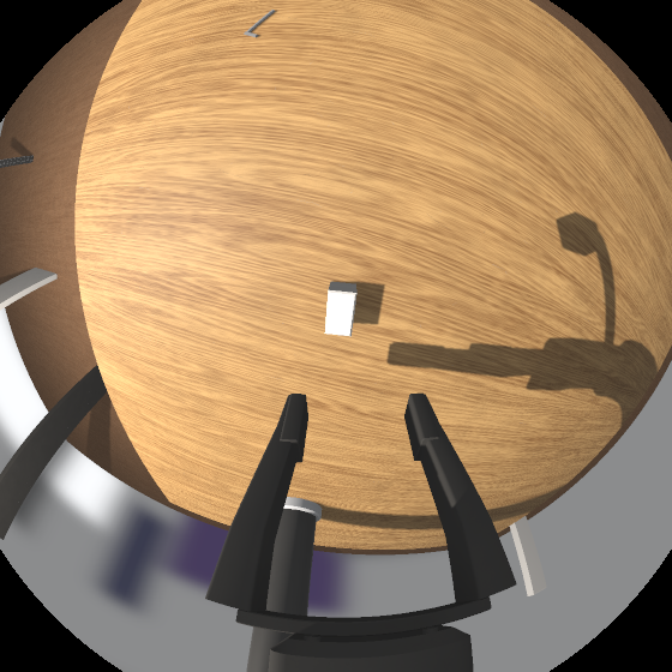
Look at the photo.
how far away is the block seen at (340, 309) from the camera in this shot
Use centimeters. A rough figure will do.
17
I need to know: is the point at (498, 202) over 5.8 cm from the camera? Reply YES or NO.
YES
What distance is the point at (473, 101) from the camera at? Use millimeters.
103
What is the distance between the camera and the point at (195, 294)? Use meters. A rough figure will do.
0.19
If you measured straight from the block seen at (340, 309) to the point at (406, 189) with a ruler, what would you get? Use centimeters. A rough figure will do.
10
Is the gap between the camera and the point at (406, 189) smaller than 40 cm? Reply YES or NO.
YES
